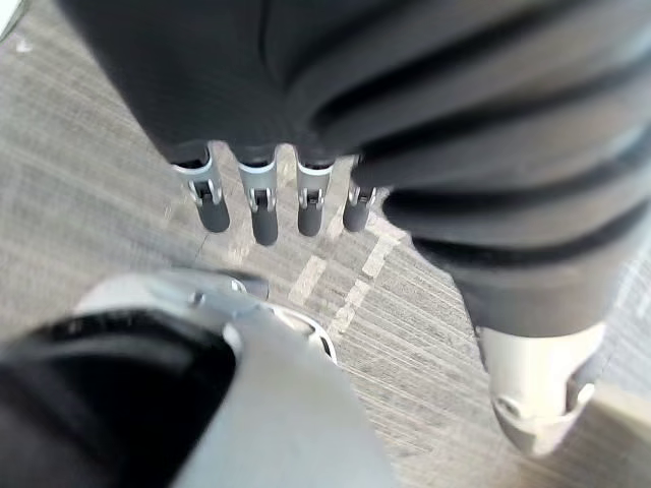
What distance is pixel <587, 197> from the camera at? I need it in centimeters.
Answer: 6.4 cm
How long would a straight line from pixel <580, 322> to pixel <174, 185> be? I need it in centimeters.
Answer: 69.0 cm
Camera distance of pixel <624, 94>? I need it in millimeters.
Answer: 56 mm
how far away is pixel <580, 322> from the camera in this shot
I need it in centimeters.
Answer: 10.2 cm
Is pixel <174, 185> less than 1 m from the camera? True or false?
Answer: true
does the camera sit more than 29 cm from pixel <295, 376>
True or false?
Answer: false
